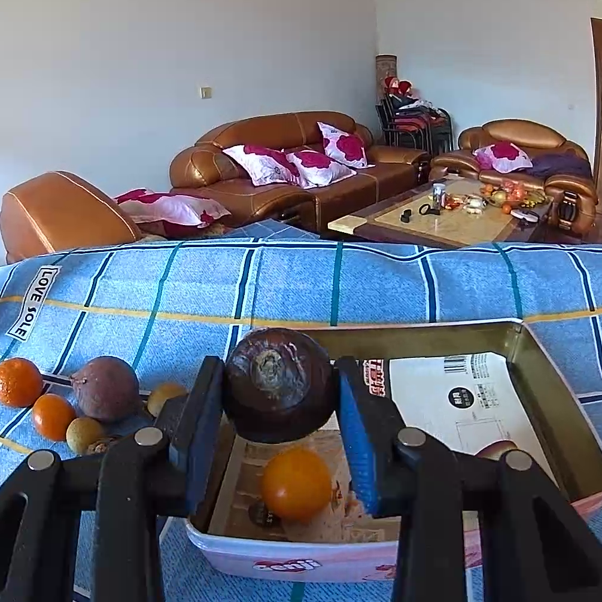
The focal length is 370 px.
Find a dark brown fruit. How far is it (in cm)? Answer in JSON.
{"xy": [279, 389], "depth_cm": 10.5}
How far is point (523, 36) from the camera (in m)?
2.597
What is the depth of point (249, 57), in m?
2.641
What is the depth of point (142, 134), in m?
2.240
